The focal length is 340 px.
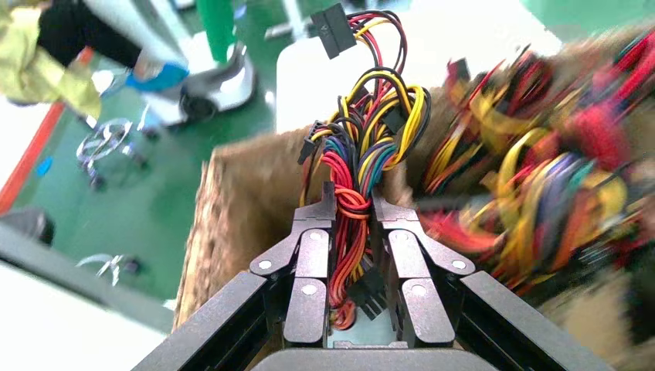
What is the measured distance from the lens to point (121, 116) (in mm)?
2342

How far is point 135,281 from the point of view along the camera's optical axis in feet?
4.876

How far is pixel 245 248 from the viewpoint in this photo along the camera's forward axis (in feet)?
0.820

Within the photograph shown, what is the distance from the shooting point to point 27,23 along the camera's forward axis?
1.316 meters

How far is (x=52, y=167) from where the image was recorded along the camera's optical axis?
2.207m

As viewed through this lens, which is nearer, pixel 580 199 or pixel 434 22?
pixel 580 199

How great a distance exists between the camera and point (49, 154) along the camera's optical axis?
231.8 centimetres

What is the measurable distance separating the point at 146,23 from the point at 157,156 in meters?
0.738

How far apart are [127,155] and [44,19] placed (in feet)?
2.824

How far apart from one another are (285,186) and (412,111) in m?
0.141

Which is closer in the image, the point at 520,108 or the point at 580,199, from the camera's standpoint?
the point at 580,199

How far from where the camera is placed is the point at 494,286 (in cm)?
8.8

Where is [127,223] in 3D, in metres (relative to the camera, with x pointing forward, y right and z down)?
(1.712, -1.033, 0.176)

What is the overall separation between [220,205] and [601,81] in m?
0.236

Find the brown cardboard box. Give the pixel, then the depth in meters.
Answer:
(248,194), 0.269 meters

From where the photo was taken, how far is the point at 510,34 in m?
0.719

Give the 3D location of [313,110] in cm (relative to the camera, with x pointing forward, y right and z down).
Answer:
(75.2, -3.5, -17.7)

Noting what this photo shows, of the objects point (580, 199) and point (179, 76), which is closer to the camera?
point (580, 199)
